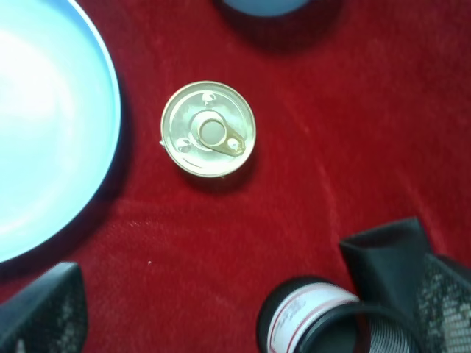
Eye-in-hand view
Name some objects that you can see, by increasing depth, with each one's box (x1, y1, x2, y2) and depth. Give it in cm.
silver tin can: [161, 81, 256, 177]; 31.0 cm
light blue plate: [0, 0, 121, 263]; 32.1 cm

